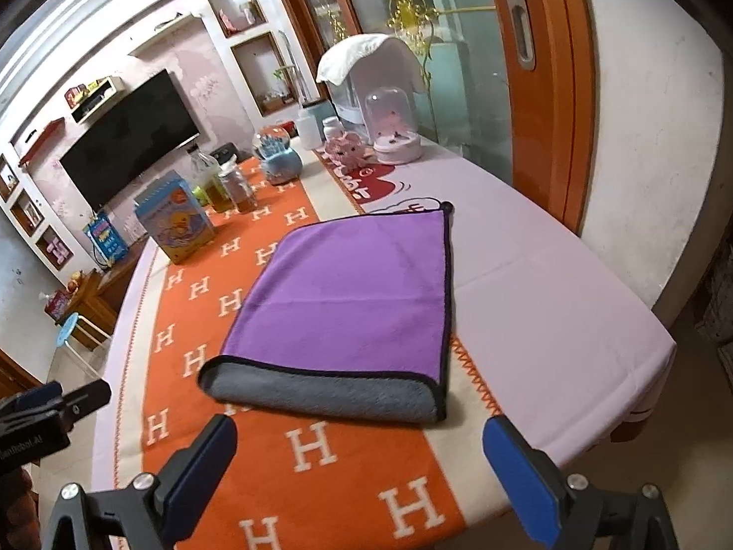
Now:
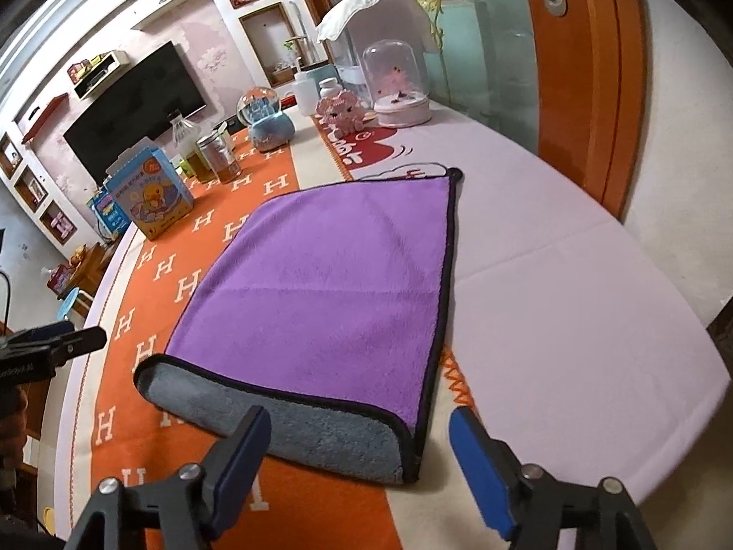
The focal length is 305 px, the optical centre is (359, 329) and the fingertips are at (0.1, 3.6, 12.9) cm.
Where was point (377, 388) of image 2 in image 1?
[411, 361]
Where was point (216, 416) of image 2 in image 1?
[289, 395]
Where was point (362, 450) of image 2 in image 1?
[407, 400]
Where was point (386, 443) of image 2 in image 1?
[423, 394]
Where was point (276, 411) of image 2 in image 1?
[339, 385]
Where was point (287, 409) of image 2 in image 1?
[347, 383]
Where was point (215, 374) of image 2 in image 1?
[278, 366]
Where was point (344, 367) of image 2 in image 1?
[384, 350]
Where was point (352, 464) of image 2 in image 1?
[401, 410]
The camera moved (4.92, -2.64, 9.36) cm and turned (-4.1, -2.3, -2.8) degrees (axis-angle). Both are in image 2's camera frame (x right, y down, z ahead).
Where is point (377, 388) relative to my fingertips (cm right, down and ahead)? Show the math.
In image 1: (411, 361)
Lens distortion: small
Without the rotation = (411, 361) rotated by (4.1, 2.3, 2.8) degrees = (422, 342)
Disparity in y = 342 - 388 = -46 px
Pixels from centre = 342 - 329 = 13 px
Depth = (focal length * move down - pixels from centre * move ahead) / disparity = (305 * (-2.64) - 13 * 9.36) / (-46) = (-805.2 - 121.68) / (-46) = -926.88 / (-46) = 20.1 cm
Right of the camera = (x - centre x) * depth / focal length = (377 - 359) * 20.1 / 305 = 1.2 cm
Down from the camera = (y - centre y) * depth / focal length = (388 - 329) * 20.1 / 305 = 3.9 cm
Offset = (right, down, depth) - fingertips = (1.2, 3.9, 20.1) - (0.1, 3.6, 12.9) = (1.1, 0.3, 7.2) cm
Would the fingertips close on that exact spot? no
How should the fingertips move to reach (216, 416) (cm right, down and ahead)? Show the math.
In image 1: (289, 395)
Lens distortion: too large to triangulate
Estimated depth ~ 21.7 cm
Right of the camera ~ -11.4 cm
Down from the camera ~ 7.0 cm
Offset = (right, down, depth) - fingertips = (-11.4, 7.0, 21.7) - (0.1, 3.6, 12.9) = (-11.5, 3.4, 8.8) cm
Would the fingertips close on that exact spot? no
